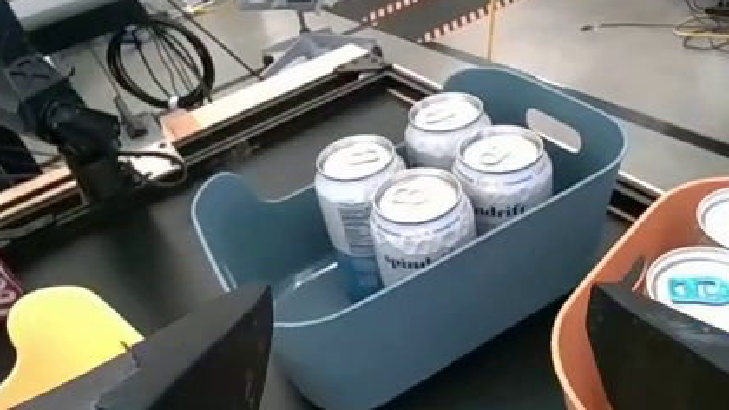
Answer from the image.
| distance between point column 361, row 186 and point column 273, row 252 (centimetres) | 13 |
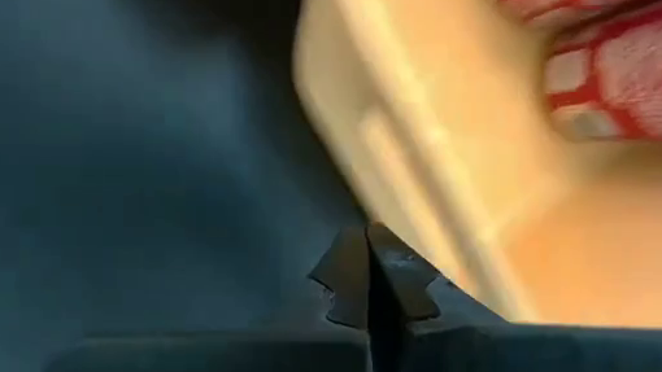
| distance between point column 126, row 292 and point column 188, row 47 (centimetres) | 11 |
